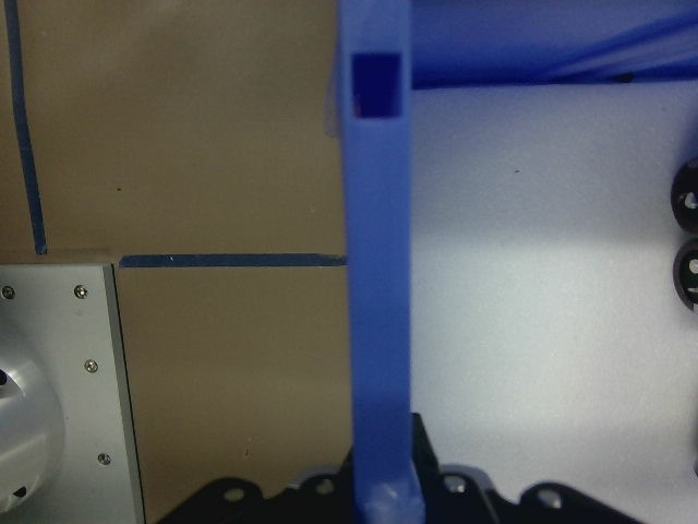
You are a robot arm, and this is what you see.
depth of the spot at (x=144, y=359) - 40.3 centimetres.
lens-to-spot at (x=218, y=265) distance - 38.4 centimetres.
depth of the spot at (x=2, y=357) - 38.8 centimetres.
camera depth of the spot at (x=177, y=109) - 36.5 centimetres.
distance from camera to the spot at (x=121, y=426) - 40.7 centimetres.
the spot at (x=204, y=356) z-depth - 39.8 centimetres.
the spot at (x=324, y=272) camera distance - 37.8 centimetres.
